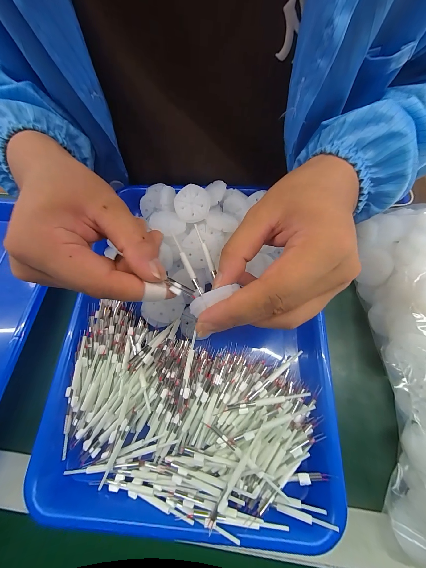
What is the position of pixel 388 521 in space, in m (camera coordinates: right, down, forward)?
(0.136, 0.184, 0.177)

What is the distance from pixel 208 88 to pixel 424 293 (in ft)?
0.882

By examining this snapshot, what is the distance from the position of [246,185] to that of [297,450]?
0.255 m

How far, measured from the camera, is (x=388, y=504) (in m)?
0.179

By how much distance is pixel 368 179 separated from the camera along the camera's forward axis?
0.587 ft

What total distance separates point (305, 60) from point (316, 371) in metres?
0.234

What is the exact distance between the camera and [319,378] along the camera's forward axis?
19.8 centimetres

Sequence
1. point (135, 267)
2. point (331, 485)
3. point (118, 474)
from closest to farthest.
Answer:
point (135, 267) < point (331, 485) < point (118, 474)

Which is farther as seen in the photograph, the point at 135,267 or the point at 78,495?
the point at 78,495

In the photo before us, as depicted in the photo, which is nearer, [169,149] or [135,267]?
[135,267]

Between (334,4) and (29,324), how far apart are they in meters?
0.340

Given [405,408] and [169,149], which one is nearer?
[405,408]

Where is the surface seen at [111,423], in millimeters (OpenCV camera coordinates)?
(-89, 123, 201)

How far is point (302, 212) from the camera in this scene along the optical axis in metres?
0.133

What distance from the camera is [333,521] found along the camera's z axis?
0.530 feet

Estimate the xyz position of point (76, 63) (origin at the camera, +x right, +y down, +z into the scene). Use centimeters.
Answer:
(-10.1, -16.4, 16.9)

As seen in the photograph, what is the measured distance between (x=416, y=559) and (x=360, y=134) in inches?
12.53

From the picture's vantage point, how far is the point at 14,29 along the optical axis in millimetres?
165

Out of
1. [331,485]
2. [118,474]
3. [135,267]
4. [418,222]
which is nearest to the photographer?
[135,267]

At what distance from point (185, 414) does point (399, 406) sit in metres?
0.190

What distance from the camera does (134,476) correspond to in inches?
7.48

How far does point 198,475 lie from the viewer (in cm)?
17.6

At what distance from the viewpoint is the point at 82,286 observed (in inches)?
5.17
